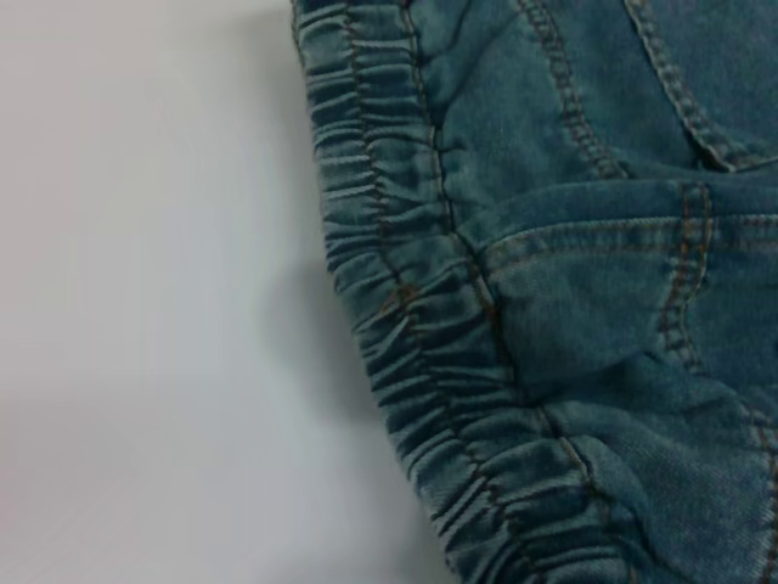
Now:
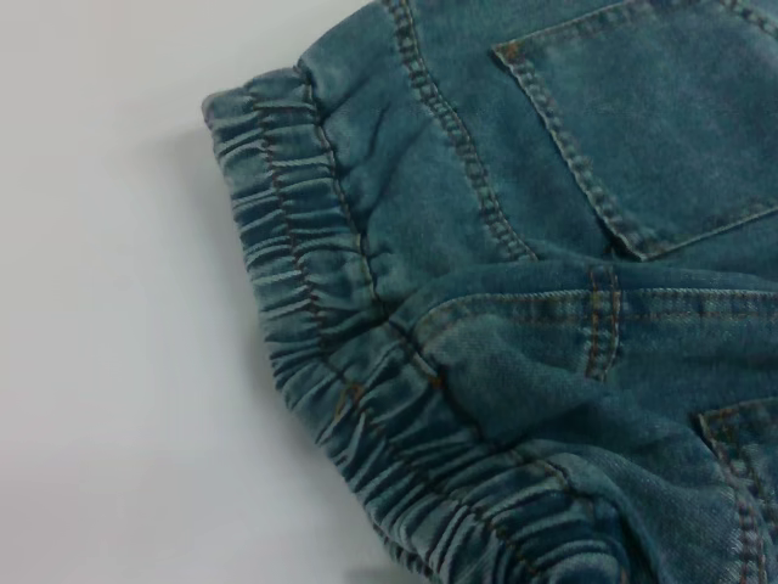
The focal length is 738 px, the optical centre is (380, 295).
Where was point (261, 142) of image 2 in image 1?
[344, 19]
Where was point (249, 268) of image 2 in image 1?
[317, 148]
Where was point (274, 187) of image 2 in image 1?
[351, 68]
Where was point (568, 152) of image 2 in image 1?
[658, 61]
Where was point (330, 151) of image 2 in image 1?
[412, 36]
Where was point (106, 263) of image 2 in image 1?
[174, 133]
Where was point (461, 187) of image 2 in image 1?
[544, 86]
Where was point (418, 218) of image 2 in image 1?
[497, 113]
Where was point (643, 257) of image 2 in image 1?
[732, 168]
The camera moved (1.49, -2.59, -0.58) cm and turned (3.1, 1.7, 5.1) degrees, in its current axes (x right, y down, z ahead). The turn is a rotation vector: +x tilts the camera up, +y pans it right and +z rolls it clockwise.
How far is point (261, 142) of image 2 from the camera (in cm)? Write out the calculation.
Same point in image 1: (344, 19)
Lens distortion: small
With the camera's turn undone = (344, 19) rotated by (-3.1, -1.7, -5.1) degrees = (301, 68)
Disparity in y = 68 - 142 = -74 px
Pixels from centre = 68 - 295 = -227 px
Depth = (focal length * move down - pixels from centre * move ahead) / disparity = (738 * (-2.59) - (-227) * (-0.58)) / (-74) = (-1911.42 - 131.66) / (-74) = -2043.08 / (-74) = 27.6 cm
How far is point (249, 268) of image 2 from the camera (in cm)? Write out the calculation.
Same point in image 1: (317, 148)
Lens distortion: small
With the camera's turn undone = (317, 148) rotated by (-3.1, -1.7, -5.1) degrees = (285, 196)
Disparity in y = 196 - 268 = -72 px
Pixels from centre = 196 - 295 = -99 px
Depth = (focal length * move down - pixels from centre * move ahead) / disparity = (738 * (-2.59) - (-99) * (-0.58)) / (-72) = (-1911.42 - 57.42) / (-72) = -1968.84 / (-72) = 27.3 cm
